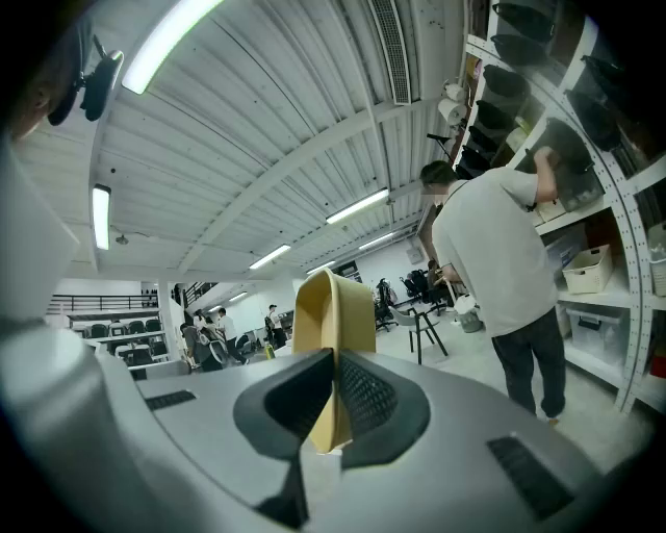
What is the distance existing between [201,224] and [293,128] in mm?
2119

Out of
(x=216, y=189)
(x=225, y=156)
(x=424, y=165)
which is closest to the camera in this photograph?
(x=225, y=156)

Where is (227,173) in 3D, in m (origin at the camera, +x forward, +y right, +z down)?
(1.571, -1.374, -1.219)

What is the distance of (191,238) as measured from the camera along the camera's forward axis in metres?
2.301

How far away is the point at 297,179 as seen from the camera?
2168 millimetres

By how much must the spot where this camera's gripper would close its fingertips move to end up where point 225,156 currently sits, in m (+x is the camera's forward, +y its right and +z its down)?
(1.251, -1.270, -1.357)

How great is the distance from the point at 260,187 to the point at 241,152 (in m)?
0.515

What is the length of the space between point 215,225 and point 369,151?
8.945ft

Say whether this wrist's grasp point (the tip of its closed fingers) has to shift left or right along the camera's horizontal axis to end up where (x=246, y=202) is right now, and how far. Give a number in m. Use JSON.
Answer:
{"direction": "left", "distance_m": 1.261}

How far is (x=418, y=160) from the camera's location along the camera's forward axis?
2445 mm

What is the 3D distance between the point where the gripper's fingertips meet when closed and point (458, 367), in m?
1.926

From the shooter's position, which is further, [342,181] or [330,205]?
[330,205]

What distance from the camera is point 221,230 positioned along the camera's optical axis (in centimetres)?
216.7

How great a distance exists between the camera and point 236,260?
12.152 ft

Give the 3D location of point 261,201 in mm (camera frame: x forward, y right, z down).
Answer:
(2294, -1205, -1106)

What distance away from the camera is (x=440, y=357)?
5.096 feet

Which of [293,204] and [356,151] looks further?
[293,204]

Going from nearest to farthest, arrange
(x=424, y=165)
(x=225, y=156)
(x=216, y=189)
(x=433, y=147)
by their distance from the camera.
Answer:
(x=225, y=156) → (x=216, y=189) → (x=433, y=147) → (x=424, y=165)

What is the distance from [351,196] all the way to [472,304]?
278.5cm

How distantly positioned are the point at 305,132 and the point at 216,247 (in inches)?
109.20

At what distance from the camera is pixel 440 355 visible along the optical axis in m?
1.601

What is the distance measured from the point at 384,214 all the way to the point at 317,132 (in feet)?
10.468

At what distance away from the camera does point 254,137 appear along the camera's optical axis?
4.304ft

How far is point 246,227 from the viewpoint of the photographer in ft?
8.972

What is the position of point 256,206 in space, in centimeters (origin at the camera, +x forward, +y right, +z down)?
(235.7, -132.6, -105.1)

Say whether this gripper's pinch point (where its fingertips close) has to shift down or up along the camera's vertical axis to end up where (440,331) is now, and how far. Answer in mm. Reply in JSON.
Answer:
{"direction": "down", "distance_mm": 1004}

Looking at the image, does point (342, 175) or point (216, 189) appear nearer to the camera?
point (216, 189)
